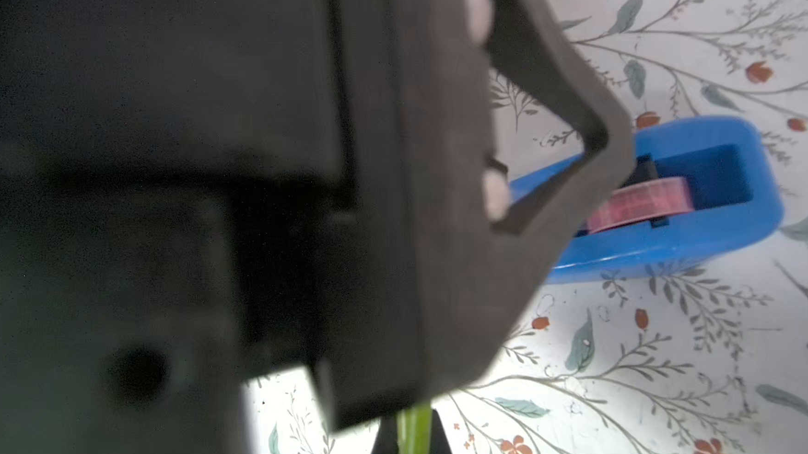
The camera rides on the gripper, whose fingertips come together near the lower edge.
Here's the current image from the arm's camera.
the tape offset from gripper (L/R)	right 9cm
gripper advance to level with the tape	6cm
